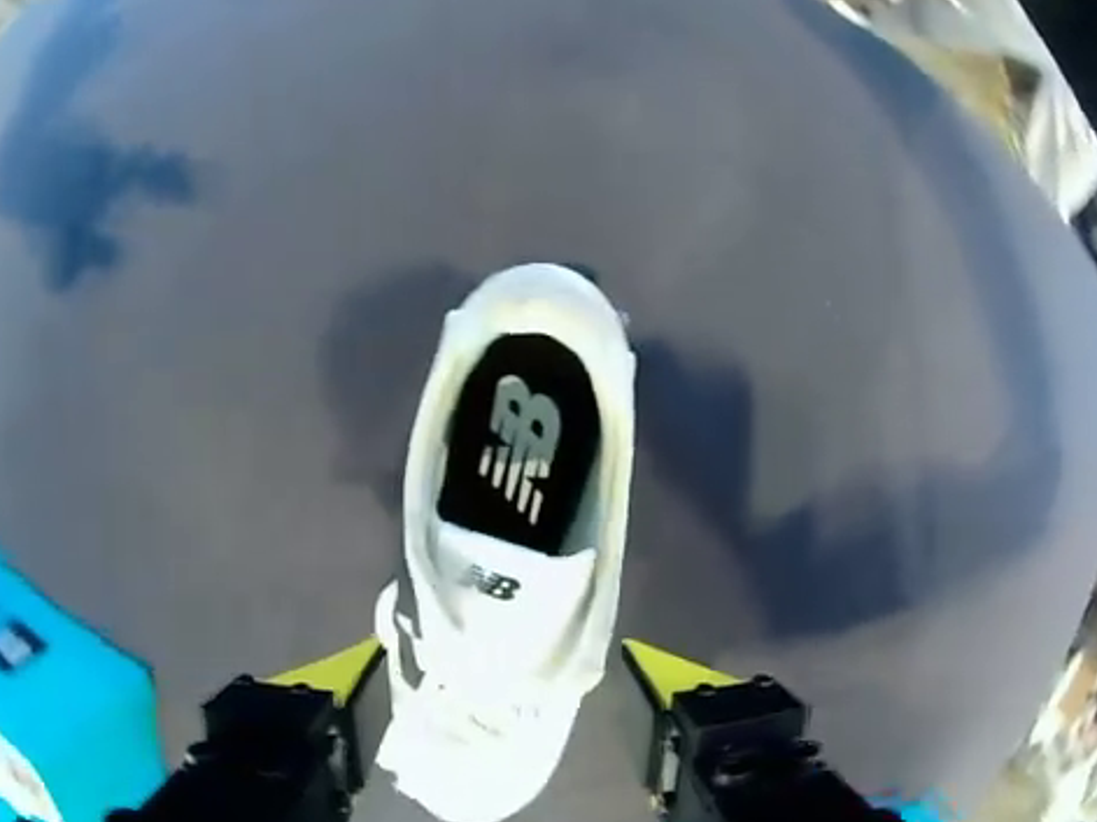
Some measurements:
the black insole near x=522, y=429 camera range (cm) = 20.4
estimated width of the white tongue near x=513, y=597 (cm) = 4.3
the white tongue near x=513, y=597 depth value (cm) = 15.2
